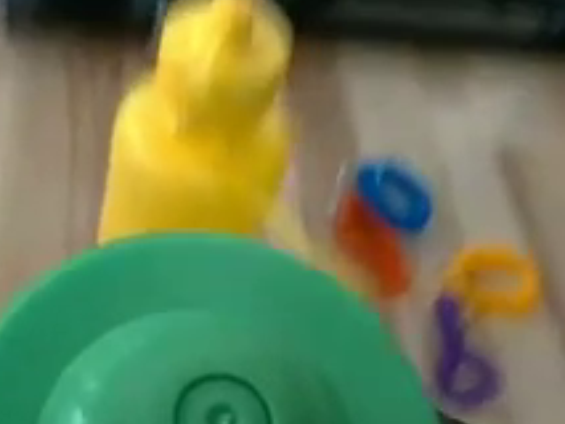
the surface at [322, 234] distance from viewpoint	512mm
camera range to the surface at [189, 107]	322mm
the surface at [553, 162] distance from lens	601mm
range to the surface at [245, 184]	341mm
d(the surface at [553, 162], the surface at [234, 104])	336mm
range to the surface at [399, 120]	592mm
